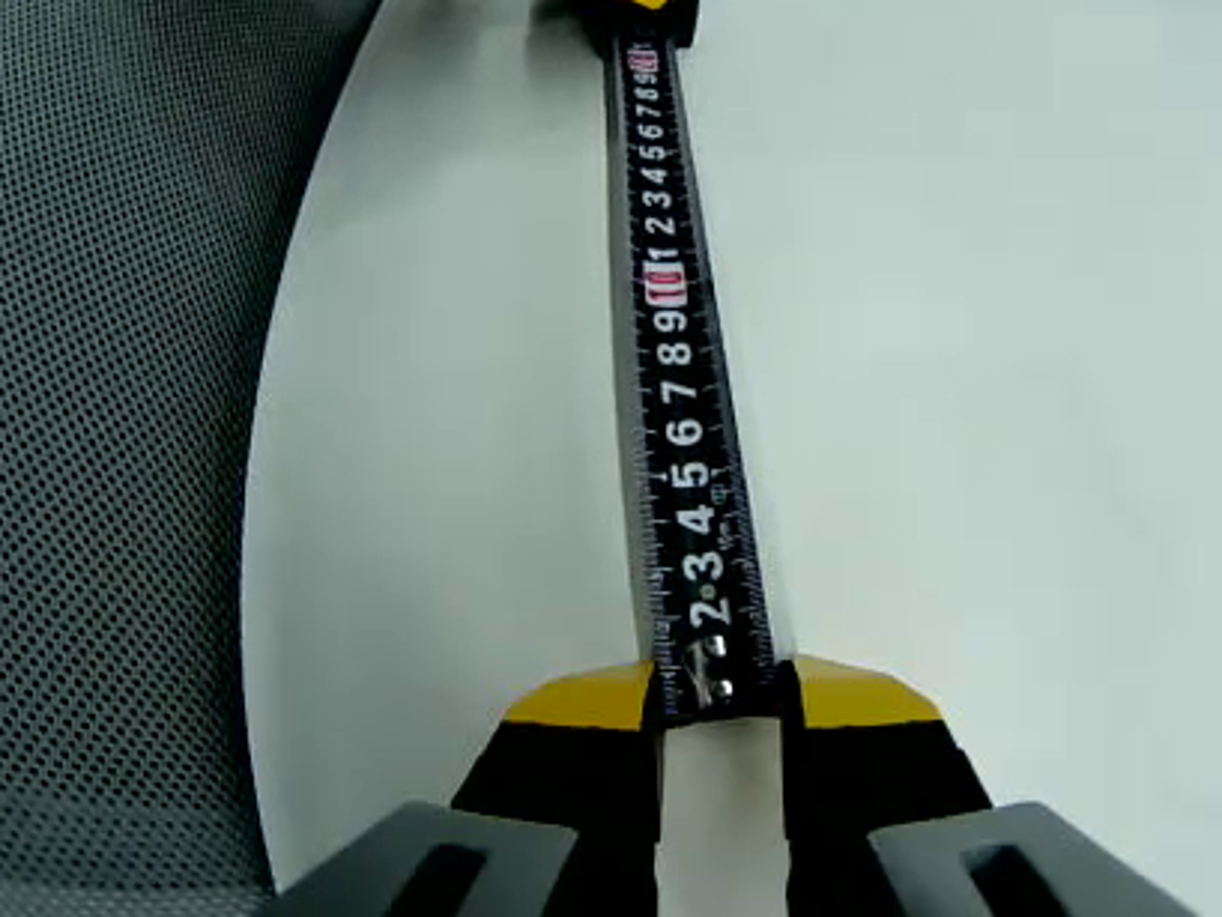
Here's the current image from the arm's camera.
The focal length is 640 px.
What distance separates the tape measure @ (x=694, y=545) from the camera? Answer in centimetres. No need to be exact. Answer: Roughly 13 centimetres.
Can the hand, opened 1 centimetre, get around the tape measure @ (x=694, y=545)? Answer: No.
